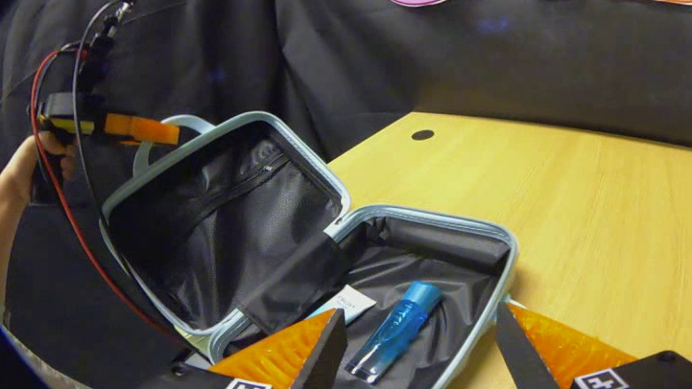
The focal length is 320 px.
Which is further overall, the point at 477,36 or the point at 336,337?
the point at 477,36

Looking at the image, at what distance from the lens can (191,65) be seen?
0.753 metres

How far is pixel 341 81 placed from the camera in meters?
0.889

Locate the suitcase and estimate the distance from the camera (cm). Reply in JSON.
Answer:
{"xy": [508, 261], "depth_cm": 25.5}

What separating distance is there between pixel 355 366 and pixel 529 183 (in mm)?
413

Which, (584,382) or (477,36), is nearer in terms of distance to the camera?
(584,382)

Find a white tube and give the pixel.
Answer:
[345,304]

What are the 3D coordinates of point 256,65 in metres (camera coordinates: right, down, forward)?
(-0.298, -0.440, 0.859)

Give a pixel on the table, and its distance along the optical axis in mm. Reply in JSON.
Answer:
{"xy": [647, 213], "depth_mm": 291}

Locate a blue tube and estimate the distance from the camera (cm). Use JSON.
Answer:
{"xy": [395, 330], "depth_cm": 29.7}

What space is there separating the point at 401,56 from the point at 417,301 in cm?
66.9

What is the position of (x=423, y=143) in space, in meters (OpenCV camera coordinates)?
(0.173, -0.132, 0.672)

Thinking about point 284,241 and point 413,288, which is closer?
point 413,288

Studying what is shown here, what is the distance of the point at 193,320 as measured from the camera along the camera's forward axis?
33.3 cm

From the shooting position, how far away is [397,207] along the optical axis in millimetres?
398

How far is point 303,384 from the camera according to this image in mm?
84

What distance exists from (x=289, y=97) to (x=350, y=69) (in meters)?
0.235

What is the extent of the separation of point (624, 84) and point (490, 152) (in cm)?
33.9

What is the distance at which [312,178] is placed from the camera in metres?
0.440

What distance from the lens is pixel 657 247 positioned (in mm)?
243

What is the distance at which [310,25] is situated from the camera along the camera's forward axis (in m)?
0.817
